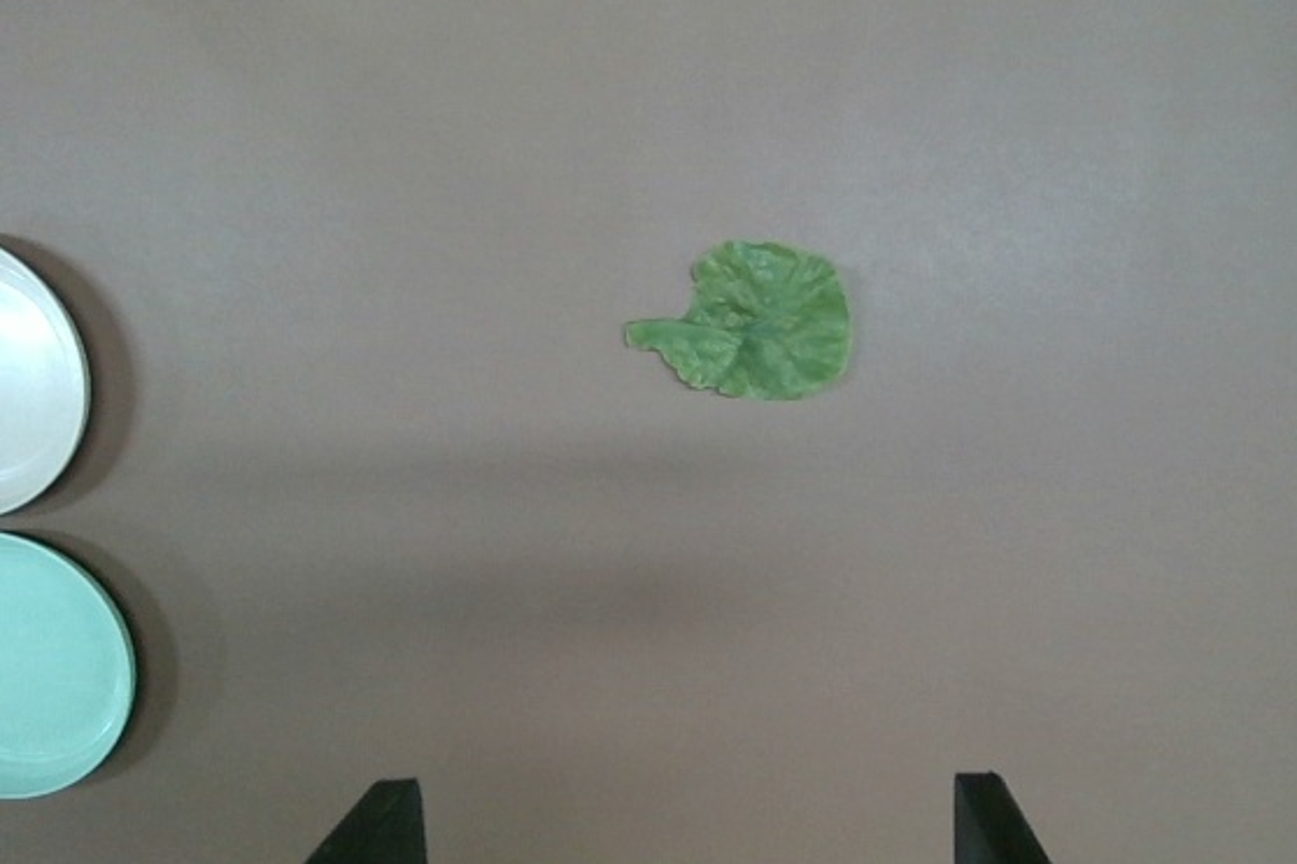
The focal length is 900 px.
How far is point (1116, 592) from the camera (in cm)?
60.9
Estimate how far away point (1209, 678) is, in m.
0.61
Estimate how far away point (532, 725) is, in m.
0.64
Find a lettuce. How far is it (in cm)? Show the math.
Pixel: (760, 327)
Edge pixels: (733, 397), (746, 242)
Size in pixels = sqrt((746 - 733)^2 + (397 - 242)^2) = 156 px
Physical size ≈ 10.1 cm
Distance from the camera = focal length * physical size / size in pixels = 900 * 10.1 / 156 = 58.3 cm
